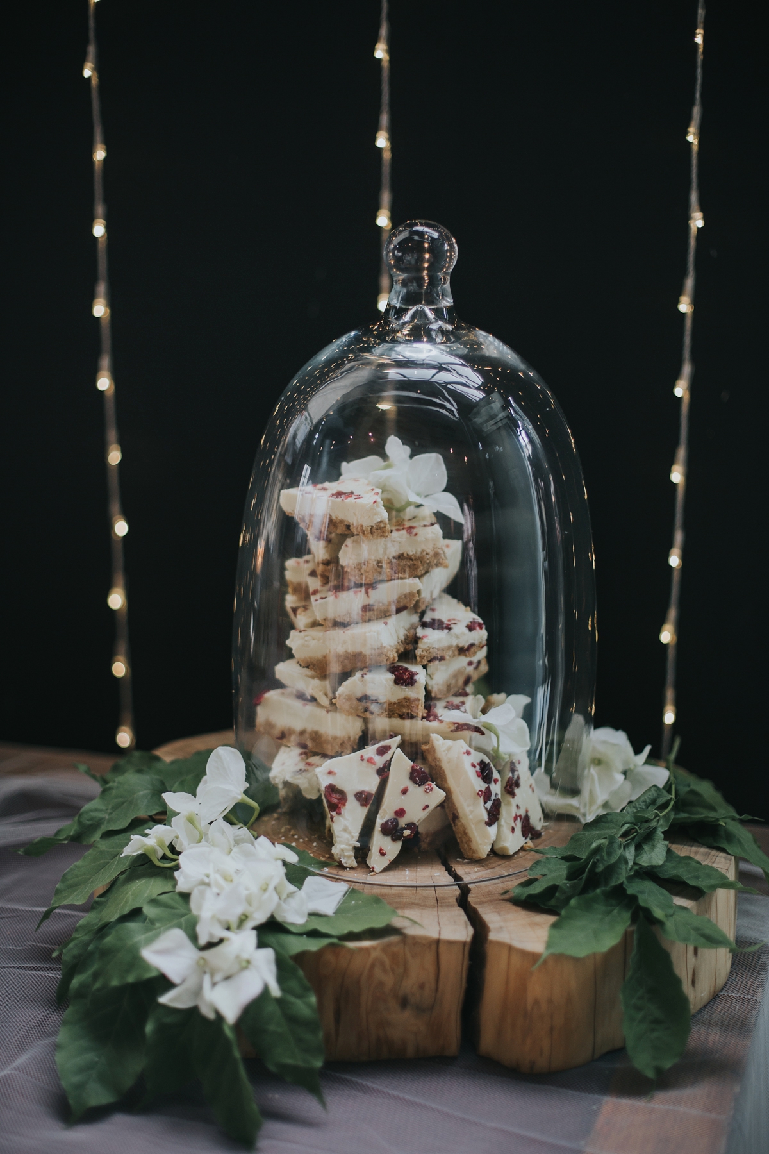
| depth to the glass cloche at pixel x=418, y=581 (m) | 0.79 |
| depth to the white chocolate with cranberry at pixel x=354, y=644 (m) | 0.79 |
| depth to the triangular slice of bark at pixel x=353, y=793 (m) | 0.77 |
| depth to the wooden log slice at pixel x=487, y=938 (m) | 0.72 |
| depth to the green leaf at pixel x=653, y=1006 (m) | 0.69 |
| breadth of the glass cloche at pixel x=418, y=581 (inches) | 8 |
